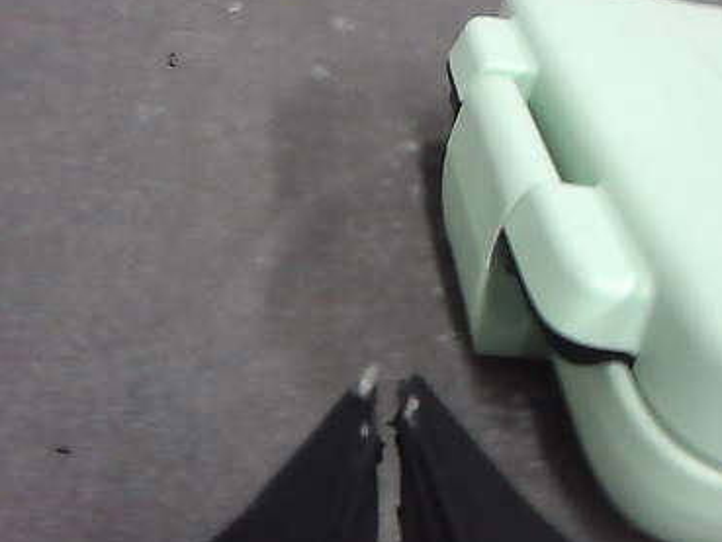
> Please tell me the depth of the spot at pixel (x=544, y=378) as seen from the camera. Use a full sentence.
The z-distance from the camera to the spot at pixel (x=544, y=378) is 310 millimeters.
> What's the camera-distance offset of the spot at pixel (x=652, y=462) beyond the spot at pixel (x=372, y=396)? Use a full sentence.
The difference in camera distance, the spot at pixel (x=652, y=462) minus the spot at pixel (x=372, y=396), is 97 millimeters.
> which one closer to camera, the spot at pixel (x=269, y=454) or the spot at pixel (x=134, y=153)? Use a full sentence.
Of the spot at pixel (x=269, y=454) and the spot at pixel (x=134, y=153), the camera is closer to the spot at pixel (x=269, y=454).
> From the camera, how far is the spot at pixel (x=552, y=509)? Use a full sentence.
The picture puts the spot at pixel (x=552, y=509) at a depth of 266 millimeters.
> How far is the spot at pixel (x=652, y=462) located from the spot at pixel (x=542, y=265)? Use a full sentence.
The actual distance between the spot at pixel (x=652, y=462) and the spot at pixel (x=542, y=265) is close to 58 millimeters.
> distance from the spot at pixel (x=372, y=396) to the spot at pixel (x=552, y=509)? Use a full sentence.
Measured in 3D, the distance from the spot at pixel (x=372, y=396) to the spot at pixel (x=552, y=509) is 155 millimeters.
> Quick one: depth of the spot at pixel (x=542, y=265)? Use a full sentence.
The distance between the lens and the spot at pixel (x=542, y=265) is 246 millimeters.
